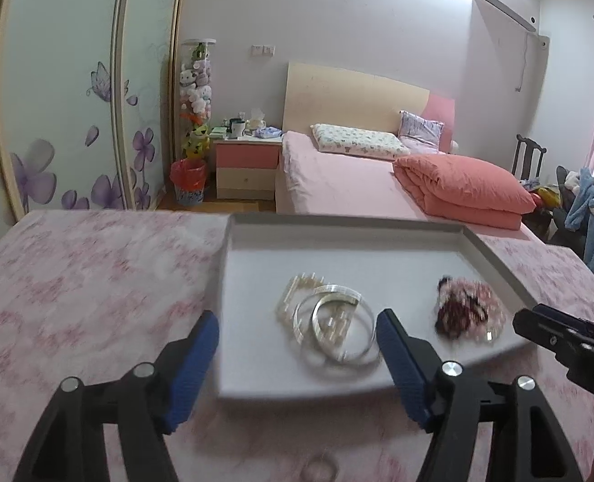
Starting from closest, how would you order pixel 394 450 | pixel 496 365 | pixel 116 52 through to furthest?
pixel 394 450, pixel 496 365, pixel 116 52

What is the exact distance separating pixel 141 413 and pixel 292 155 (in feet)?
5.352

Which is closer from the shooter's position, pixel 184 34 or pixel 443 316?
pixel 443 316

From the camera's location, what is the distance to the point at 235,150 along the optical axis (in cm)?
179.0

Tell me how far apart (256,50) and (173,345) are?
2.192 meters

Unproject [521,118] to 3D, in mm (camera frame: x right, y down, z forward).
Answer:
(2449, -1359, 2065)

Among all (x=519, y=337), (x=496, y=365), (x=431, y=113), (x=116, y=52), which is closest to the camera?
(x=496, y=365)

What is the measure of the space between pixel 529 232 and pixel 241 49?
2.303m

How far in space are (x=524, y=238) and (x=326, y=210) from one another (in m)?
1.114

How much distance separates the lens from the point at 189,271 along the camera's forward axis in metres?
0.262

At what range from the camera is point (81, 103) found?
78.6cm

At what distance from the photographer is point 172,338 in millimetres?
193

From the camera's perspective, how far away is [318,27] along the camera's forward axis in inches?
64.38

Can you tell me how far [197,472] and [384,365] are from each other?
0.513 feet

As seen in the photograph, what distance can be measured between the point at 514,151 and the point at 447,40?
147.6cm

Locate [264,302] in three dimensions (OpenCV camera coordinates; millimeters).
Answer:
(-28, 54, 240)

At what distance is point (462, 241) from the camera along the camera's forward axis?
35.1 cm

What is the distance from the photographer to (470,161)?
121.6 cm

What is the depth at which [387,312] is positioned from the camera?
0.351 ft

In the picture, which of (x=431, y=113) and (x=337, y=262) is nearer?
(x=337, y=262)

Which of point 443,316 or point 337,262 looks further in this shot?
point 337,262

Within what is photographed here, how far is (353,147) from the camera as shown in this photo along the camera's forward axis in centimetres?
169.3

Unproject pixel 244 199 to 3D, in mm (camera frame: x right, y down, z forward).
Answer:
(-384, -305, 1990)
